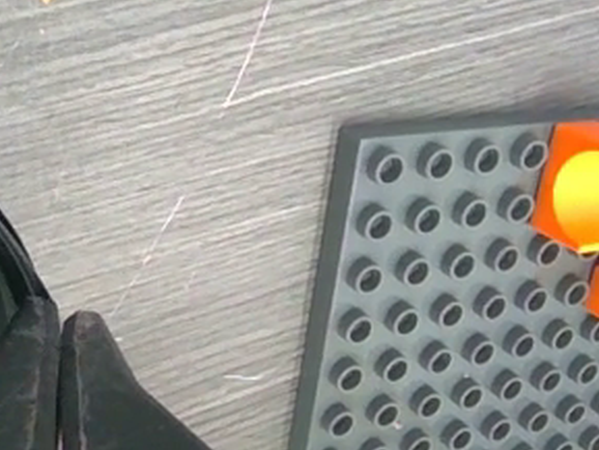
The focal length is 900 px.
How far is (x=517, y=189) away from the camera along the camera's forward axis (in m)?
0.275

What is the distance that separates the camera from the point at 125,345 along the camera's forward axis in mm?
237

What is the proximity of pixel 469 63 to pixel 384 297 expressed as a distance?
68 millimetres

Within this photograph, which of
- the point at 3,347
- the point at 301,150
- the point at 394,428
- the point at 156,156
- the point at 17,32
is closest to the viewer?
the point at 3,347

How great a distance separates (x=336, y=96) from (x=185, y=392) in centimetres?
9.2

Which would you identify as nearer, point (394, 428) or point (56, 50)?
point (56, 50)

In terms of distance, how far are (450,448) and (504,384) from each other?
0.087 feet

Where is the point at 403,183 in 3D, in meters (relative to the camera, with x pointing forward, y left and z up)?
(0.252, -0.026, 0.011)

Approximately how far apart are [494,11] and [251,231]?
0.287 ft

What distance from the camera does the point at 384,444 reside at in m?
0.289

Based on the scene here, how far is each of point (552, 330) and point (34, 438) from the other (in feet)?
0.808

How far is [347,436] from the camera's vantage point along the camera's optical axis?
28.2 centimetres

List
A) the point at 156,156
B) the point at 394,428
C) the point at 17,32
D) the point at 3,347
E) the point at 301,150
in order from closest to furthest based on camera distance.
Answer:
the point at 3,347 < the point at 17,32 < the point at 156,156 < the point at 301,150 < the point at 394,428

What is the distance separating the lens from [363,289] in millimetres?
258

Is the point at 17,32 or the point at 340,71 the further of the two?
the point at 340,71

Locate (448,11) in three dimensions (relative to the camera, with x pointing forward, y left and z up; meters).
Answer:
(0.249, -0.037, 0.056)

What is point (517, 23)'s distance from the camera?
264 millimetres

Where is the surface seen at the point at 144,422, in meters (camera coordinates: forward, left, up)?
(0.093, 0.016, -0.021)

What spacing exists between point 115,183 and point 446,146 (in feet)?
0.301

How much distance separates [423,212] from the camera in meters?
0.256

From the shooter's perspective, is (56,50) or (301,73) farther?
(301,73)

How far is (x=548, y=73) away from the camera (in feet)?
0.912

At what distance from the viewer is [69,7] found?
0.630 feet
